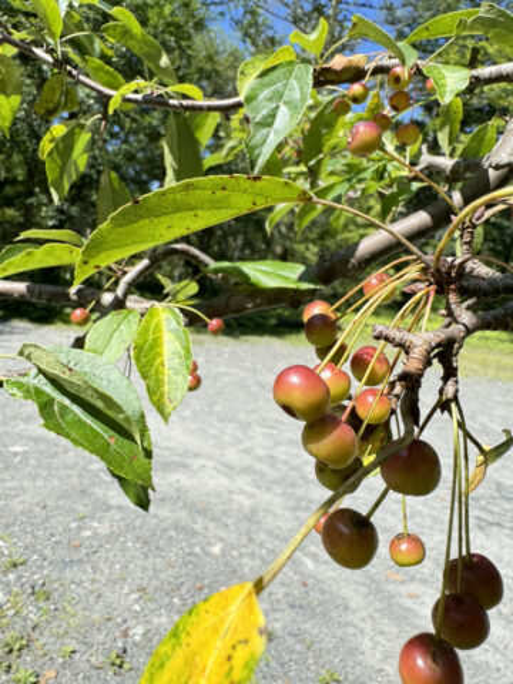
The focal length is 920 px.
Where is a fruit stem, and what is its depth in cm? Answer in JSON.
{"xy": [449, 527], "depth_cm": 19.7}
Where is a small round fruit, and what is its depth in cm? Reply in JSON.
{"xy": [349, 539], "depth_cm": 20.4}
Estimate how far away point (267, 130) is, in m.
0.245
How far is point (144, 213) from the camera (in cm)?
18.8
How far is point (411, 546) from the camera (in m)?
0.235
